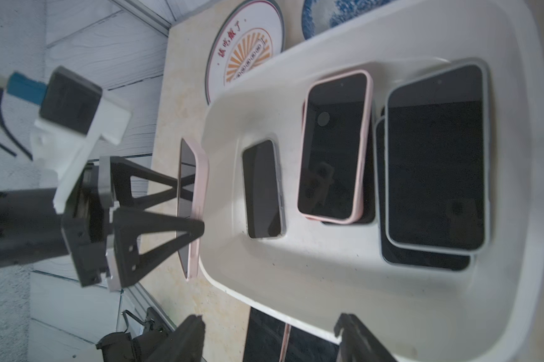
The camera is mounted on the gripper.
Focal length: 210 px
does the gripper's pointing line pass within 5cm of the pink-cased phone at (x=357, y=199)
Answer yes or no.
No.
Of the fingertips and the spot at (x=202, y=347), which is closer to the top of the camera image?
The fingertips.
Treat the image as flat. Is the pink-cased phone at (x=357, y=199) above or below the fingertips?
Above.
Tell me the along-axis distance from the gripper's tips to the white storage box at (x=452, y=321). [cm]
5.2cm.
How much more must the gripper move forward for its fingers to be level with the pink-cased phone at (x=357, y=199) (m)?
0.129m.
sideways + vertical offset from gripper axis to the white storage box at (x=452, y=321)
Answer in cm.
Right by 15.0cm; down by 7.9cm.
